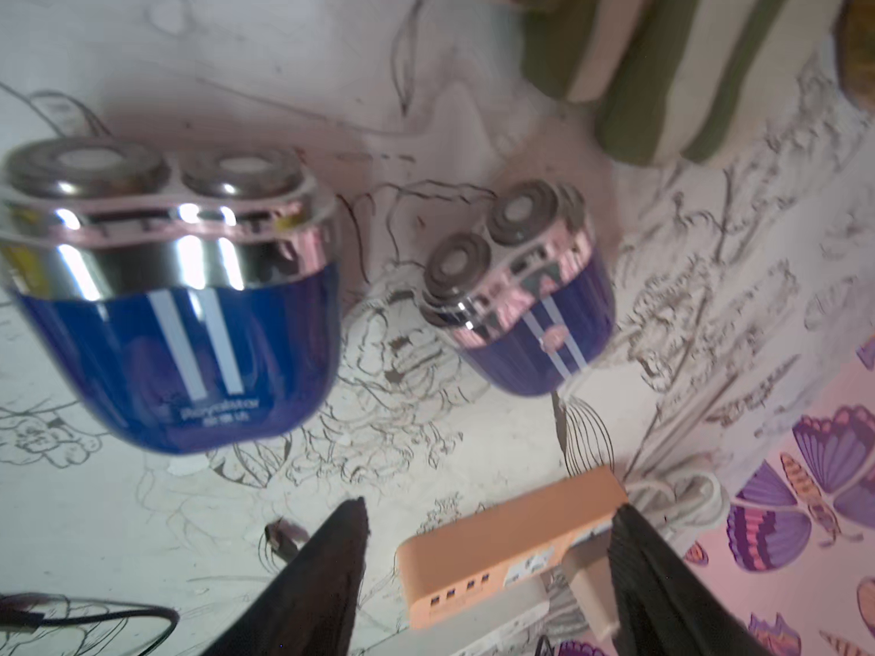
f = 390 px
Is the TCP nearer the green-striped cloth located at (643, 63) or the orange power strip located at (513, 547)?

closer: the green-striped cloth

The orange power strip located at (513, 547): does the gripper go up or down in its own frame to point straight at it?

down

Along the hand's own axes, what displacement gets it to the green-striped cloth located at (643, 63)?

0.043 m right, 0.096 m up and 0.063 m forward

